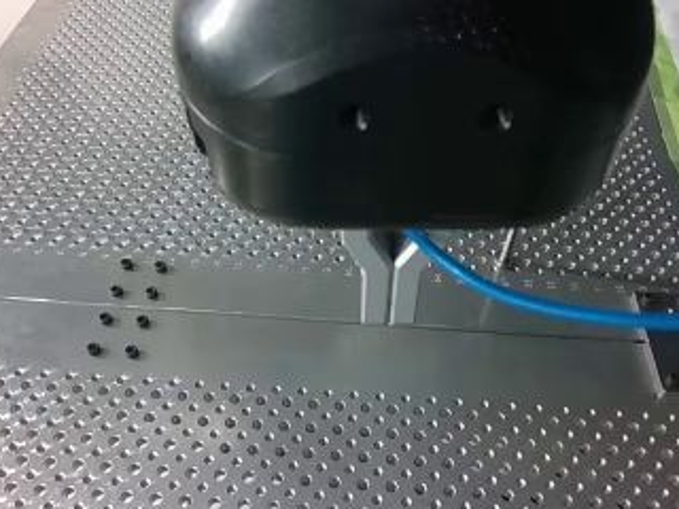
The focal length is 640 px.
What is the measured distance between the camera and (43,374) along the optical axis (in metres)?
0.500

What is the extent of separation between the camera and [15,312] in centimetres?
53.7

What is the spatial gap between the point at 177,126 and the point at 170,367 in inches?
12.35

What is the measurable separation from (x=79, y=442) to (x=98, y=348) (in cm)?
7.8

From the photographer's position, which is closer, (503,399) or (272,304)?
(503,399)

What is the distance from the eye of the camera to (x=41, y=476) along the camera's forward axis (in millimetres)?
444

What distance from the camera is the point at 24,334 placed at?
20.60 inches

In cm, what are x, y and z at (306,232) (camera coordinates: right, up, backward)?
(-3.1, 2.1, -61.0)

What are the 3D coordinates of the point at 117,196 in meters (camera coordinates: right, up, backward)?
(-0.217, 0.057, -0.636)

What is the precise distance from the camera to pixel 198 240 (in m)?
0.598

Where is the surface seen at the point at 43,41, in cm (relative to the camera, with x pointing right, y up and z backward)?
(-37.0, 26.6, -82.0)

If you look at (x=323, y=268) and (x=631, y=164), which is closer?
(x=323, y=268)

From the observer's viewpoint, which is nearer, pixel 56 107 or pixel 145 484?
pixel 145 484

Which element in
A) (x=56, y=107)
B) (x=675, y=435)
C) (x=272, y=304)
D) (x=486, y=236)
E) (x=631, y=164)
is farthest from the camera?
(x=56, y=107)

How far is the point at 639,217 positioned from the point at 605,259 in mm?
74

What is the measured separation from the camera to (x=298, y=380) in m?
0.499

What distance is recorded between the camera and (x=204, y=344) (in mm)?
520

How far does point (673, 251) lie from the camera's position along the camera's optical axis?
603 mm

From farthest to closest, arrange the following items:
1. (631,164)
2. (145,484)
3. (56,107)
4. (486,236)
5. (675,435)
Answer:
(56,107) → (631,164) → (486,236) → (675,435) → (145,484)

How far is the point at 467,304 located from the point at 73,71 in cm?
54.8

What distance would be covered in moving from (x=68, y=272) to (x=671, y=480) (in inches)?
19.96

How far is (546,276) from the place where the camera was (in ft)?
1.898

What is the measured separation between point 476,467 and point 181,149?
438 mm
